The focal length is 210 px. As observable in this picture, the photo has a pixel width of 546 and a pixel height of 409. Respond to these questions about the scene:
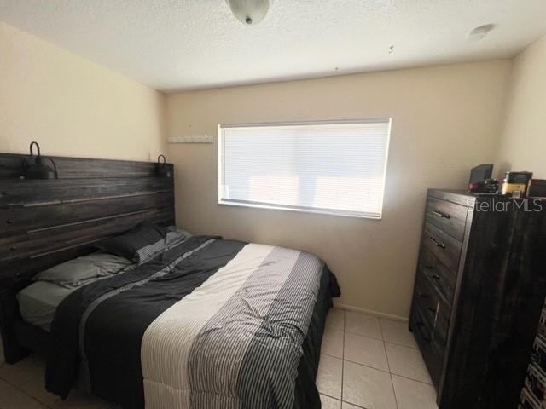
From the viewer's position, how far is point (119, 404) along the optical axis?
46.7 inches

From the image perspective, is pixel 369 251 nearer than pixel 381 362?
No

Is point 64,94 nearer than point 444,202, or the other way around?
point 444,202

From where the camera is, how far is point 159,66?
1.95 metres

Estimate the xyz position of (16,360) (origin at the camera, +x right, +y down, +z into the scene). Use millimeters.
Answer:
(-1872, 1143, 1566)

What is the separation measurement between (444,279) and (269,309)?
3.83 feet

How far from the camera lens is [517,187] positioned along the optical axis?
118 centimetres

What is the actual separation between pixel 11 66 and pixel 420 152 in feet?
10.4

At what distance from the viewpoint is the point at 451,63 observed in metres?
1.76

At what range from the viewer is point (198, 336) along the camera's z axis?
3.60ft

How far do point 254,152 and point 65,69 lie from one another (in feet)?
5.65

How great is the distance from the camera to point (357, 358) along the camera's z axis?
1692mm

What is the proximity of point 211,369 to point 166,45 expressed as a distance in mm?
2131

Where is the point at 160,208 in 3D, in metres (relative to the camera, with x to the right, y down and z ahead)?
(-1.38, 0.05, 2.65)

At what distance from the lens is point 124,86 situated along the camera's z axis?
7.24 ft

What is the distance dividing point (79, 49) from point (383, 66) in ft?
8.24

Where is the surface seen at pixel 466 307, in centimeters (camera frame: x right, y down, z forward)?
(108, 57, 120)

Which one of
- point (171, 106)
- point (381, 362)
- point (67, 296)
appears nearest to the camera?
point (67, 296)

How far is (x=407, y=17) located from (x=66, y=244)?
2.92m

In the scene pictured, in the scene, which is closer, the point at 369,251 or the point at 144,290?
the point at 144,290

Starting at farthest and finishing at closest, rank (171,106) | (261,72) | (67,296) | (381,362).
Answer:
(171,106) → (261,72) → (381,362) → (67,296)

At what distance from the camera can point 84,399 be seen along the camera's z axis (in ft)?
4.39

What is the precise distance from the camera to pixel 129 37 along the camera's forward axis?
154 cm
